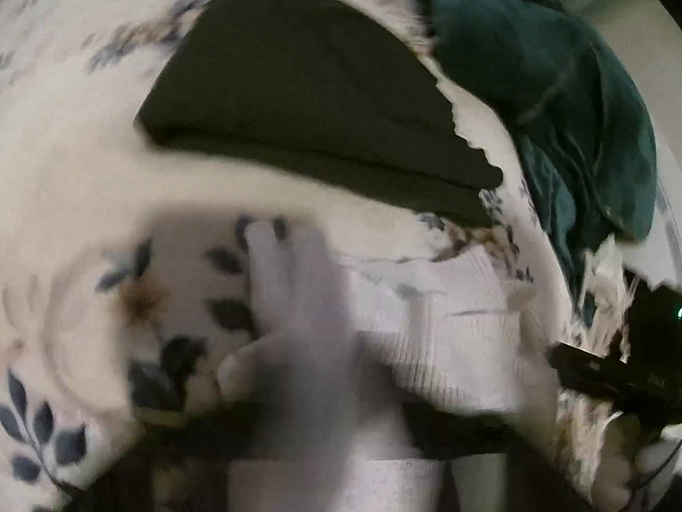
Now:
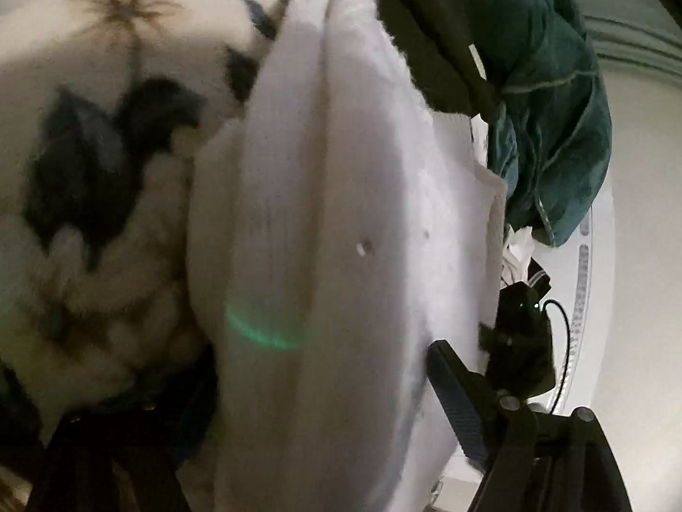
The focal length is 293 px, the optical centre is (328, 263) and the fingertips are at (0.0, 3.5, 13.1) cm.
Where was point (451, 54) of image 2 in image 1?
[421, 171]
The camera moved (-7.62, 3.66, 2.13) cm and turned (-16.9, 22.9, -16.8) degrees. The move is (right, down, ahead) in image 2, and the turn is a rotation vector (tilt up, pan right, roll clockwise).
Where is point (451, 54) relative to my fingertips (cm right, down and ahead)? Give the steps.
In image 1: (421, 171)
Lens distortion: too large to triangulate
Depth by eye ≈ 15.6 cm
Right of the camera ≈ 8.8 cm
Down from the camera ≈ -15.0 cm
From the fingertips = (right, down, depth) - fingertips = (8.8, -15.0, 15.6) - (0.0, 3.5, 13.1) = (8.8, -18.5, 2.5) cm
Between the fingers? no
